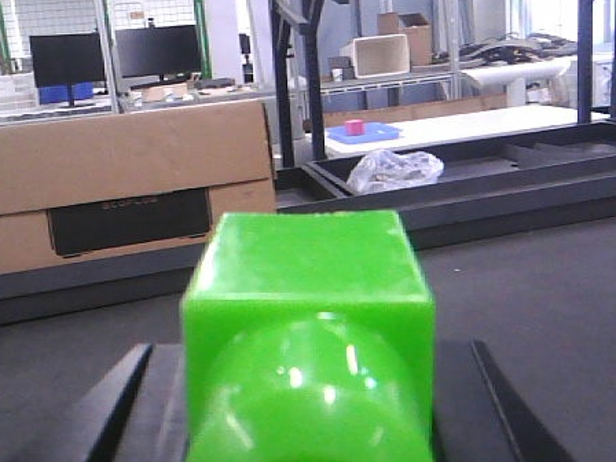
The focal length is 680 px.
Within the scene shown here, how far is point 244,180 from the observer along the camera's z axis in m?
1.049

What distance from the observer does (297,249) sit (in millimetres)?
103

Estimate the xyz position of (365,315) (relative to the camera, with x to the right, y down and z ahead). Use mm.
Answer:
(7, 11, 88)

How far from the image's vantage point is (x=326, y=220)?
0.115 meters

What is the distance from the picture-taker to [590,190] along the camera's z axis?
1.184m

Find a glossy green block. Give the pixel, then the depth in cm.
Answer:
[307,293], 8.9 cm

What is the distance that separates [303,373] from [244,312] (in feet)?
0.041

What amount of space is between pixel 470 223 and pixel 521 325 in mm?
316

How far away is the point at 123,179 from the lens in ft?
3.278

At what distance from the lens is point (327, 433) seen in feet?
0.253

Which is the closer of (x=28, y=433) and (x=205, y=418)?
(x=205, y=418)

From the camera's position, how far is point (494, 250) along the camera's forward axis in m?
1.115

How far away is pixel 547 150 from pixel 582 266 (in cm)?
118.2

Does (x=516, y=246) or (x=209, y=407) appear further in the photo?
(x=516, y=246)

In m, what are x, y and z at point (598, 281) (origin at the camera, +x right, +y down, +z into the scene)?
(0.403, 0.069, 0.964)

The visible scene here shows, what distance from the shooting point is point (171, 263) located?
1019 mm

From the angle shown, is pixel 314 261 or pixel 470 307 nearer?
pixel 314 261

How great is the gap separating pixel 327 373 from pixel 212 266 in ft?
0.084
